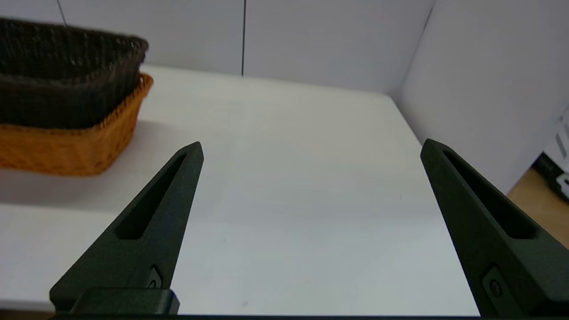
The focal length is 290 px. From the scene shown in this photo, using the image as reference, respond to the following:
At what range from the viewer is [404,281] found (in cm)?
28.8

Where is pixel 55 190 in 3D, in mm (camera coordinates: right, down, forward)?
(-271, 35, 335)

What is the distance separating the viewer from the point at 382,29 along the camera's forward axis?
2.019 feet

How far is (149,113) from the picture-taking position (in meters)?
0.50

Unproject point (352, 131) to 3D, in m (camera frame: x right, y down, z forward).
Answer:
(0.122, -0.055, 0.523)

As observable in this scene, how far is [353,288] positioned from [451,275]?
11.1 centimetres

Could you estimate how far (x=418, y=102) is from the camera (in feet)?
2.01

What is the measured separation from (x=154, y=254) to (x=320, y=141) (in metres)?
0.42

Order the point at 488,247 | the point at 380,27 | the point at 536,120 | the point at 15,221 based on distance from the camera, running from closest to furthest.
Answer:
the point at 488,247, the point at 15,221, the point at 536,120, the point at 380,27

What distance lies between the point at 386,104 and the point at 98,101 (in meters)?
0.54

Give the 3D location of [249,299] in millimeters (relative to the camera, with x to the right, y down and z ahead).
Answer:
(-32, 125, 258)

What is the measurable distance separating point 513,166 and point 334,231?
24.7 cm

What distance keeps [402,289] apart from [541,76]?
300 millimetres

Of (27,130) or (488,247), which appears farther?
(27,130)

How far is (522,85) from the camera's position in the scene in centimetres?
35.9

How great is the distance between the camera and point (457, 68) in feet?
1.62

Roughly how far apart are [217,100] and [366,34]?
0.35 metres

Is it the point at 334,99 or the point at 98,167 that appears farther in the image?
the point at 334,99

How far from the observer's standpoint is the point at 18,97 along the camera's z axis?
0.30 meters

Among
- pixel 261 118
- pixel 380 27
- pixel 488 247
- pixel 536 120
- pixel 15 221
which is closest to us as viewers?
pixel 488 247

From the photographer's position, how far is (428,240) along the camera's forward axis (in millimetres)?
333

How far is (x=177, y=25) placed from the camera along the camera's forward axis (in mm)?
623
